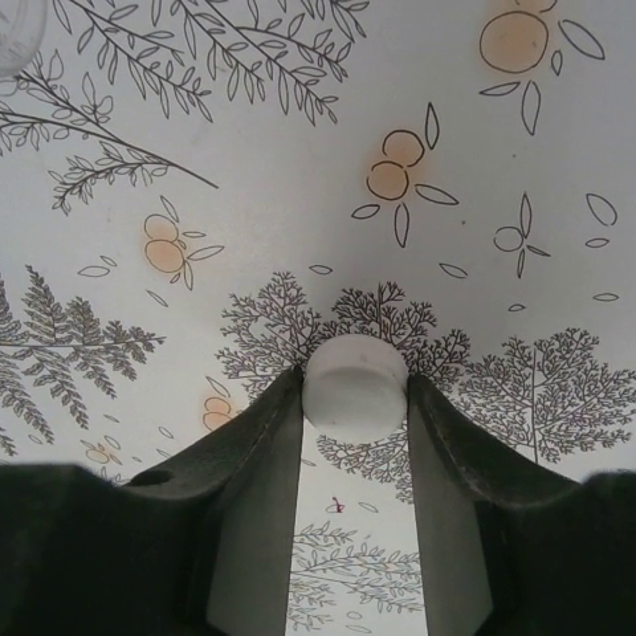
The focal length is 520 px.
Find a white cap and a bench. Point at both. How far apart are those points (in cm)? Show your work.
White cap: at (355, 382), depth ≈ 13.5 cm
Bench: at (571, 159), depth ≈ 11.1 cm
Difference across the image ≈ 6.9 cm
Depth difference = 13.5 − 11.1 = 2.4 cm
Straight-line distance = √(difference across the image² + depth difference²) = √(6.9² + 2.4²) = 7.3 cm
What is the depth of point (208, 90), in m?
0.11
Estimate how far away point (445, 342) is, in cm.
14.1
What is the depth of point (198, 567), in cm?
5.7
